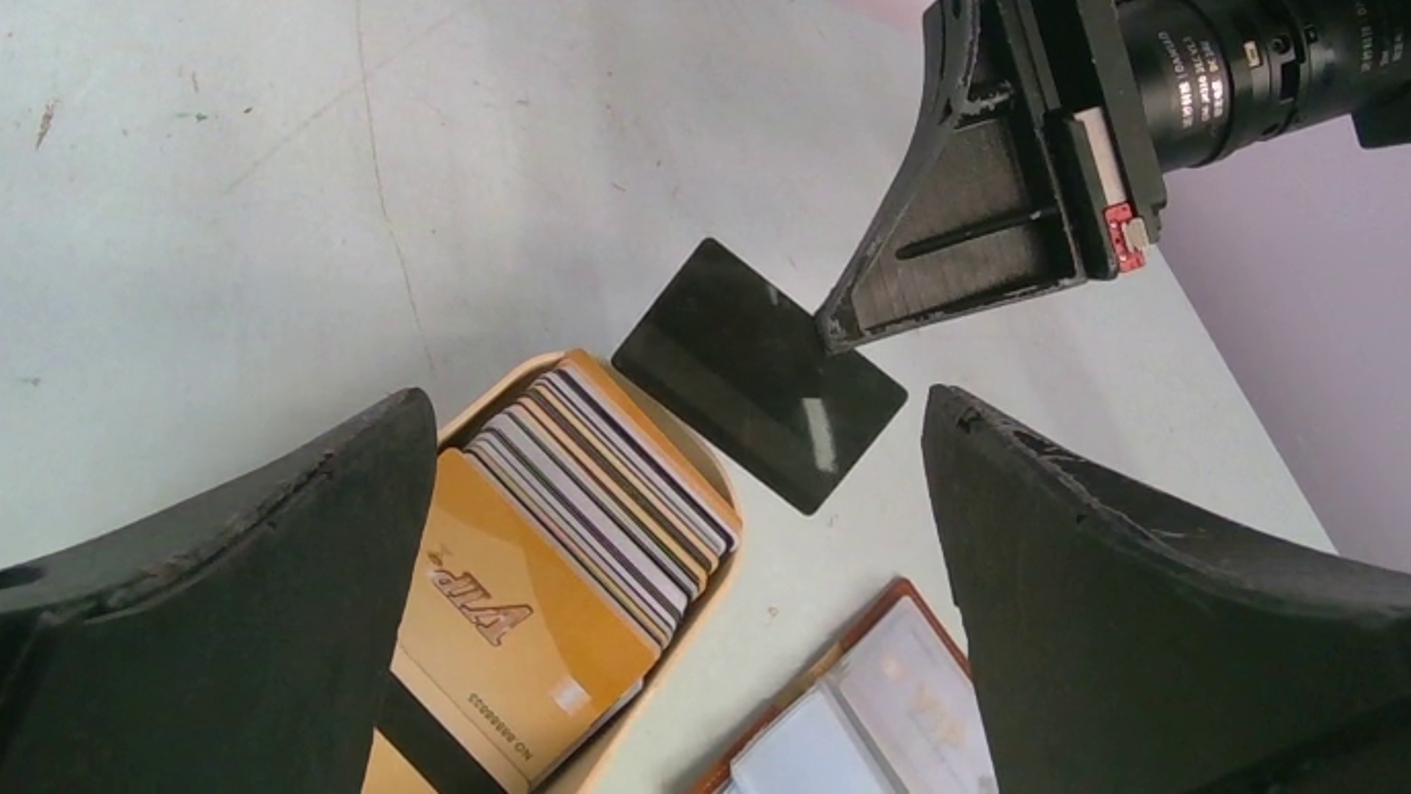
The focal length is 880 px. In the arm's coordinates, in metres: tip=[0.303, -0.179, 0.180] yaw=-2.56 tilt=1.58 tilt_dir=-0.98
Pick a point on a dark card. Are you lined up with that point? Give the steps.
Dark card: pixel (794, 405)
Going straight down, the gripper lands at: (386, 686)
Offset right in the picture ≈ 0.092 m
Offset up in the picture ≈ 0.078 m
Picture right, in the arm's axes = (cos(yaw), sin(yaw)) = (cos(-2.56), sin(-2.56)) = (-0.836, -0.549)
Picture up, in the arm's axes = (-sin(yaw), cos(yaw)) = (0.549, -0.836)
Move = offset right × picture right + offset up × picture up = 0.092 × (-0.836, -0.549) + 0.078 × (0.549, -0.836) = (-0.034, -0.116) m
Goal = tip + move = (0.303, -0.179) + (-0.034, -0.116) = (0.269, -0.295) m
Length of the move = √((-0.034)² + (-0.116)²) = 0.121 m
Lined up (within 0.02 m)? 0.121 ≥ 0.02, so no
